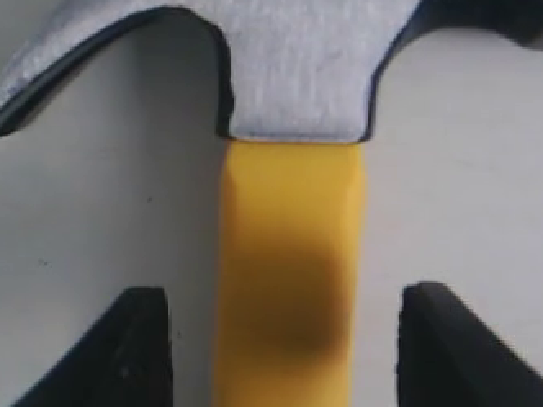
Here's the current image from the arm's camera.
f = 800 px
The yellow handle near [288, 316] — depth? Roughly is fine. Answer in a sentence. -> It's roughly 13cm from the lens.
